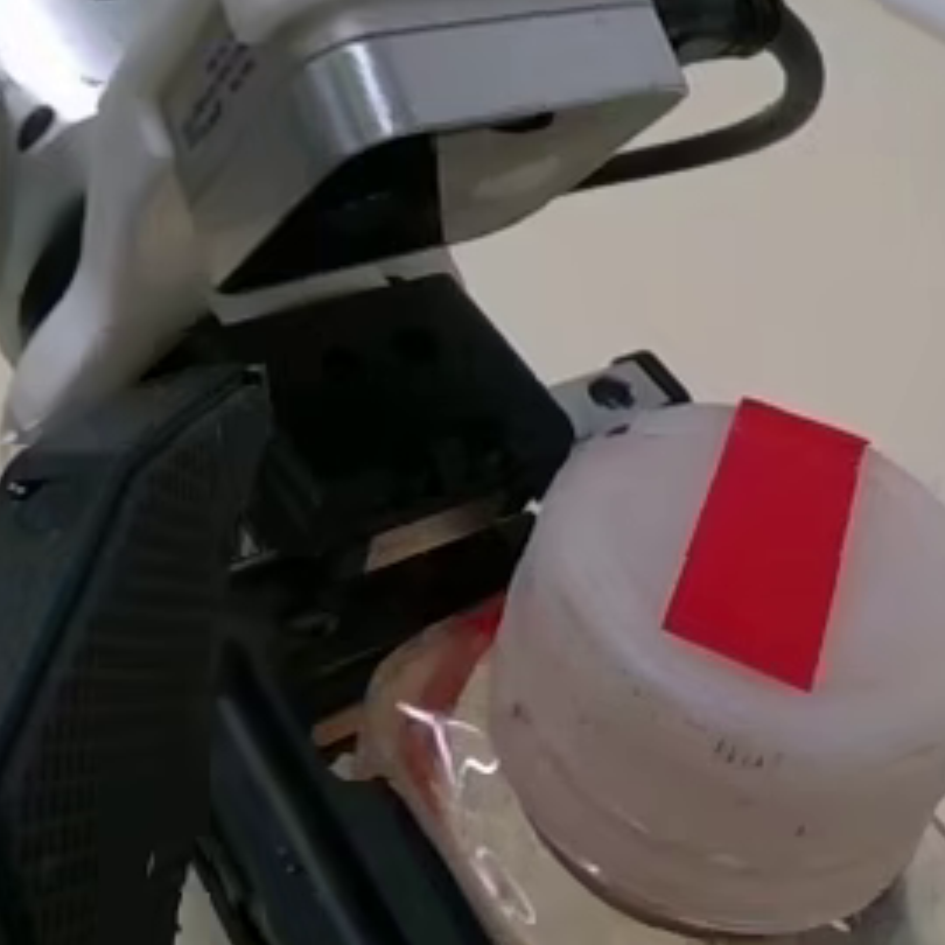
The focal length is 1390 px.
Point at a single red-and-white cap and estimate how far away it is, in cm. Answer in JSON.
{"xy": [747, 635], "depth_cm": 10.3}
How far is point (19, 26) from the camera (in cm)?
19.8
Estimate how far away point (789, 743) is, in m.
0.098
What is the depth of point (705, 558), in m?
0.110
